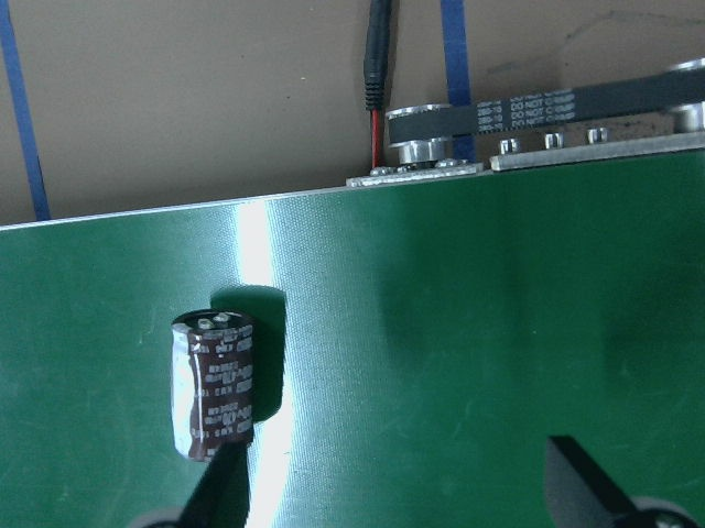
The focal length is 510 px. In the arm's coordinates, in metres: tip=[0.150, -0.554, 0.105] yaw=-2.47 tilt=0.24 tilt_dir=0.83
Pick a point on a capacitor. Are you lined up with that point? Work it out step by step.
Capacitor: pixel (212, 352)
Going straight down, the gripper lands at: (410, 403)
Error right in the image: about -0.071 m
Error up in the image: about 0.023 m
Image right, in the arm's axes = (cos(yaw), sin(yaw)) = (cos(-2.47), sin(-2.47)) = (-0.783, -0.622)
Image up, in the arm's axes = (-sin(yaw), cos(yaw)) = (0.622, -0.783)
Move = error right * image right + error up * image up = -0.071 * (-0.783, -0.622) + 0.023 * (0.622, -0.783) = (0.070, 0.026) m
Target = tip + move = (0.150, -0.554) + (0.070, 0.026) = (0.220, -0.528) m
Length of the move = sqrt(0.070^2 + 0.026^2) = 0.075 m
Lined up (within 0.02 m)? 0.075 >= 0.02, so no
